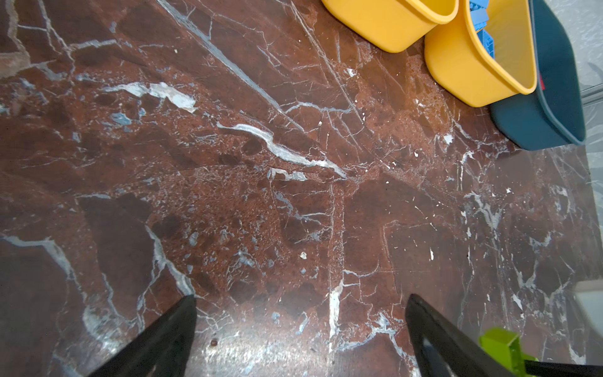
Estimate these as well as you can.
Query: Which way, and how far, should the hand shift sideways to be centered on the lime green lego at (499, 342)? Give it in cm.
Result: right by 19.1
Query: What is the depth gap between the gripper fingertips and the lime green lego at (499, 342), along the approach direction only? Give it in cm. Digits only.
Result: 5.4
